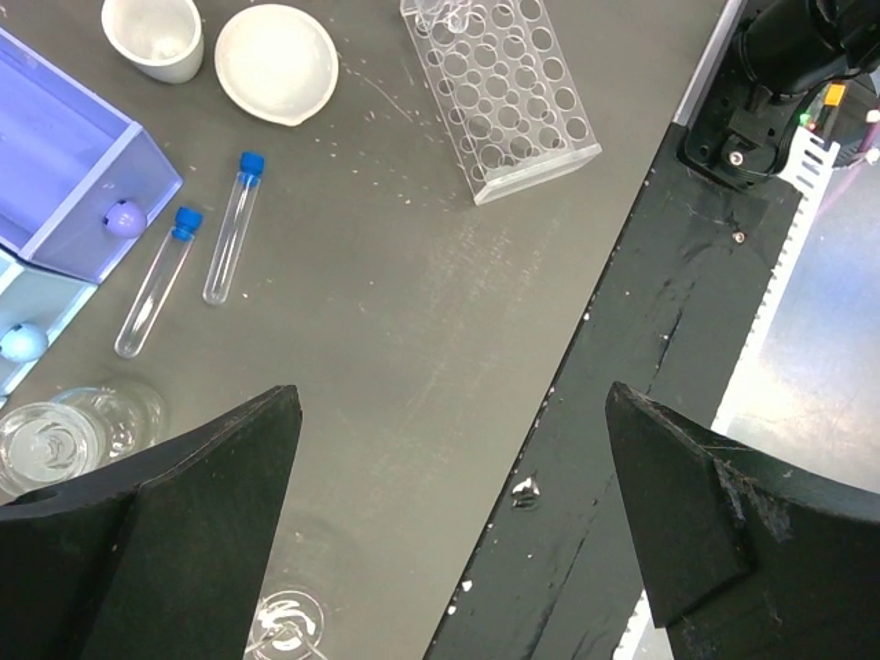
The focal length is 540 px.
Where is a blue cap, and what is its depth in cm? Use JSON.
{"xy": [187, 220], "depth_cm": 29.6}
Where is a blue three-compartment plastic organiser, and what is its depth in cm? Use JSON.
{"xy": [87, 179], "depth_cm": 22.8}
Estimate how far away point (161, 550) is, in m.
0.081
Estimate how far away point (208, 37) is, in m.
0.309
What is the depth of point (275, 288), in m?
0.314
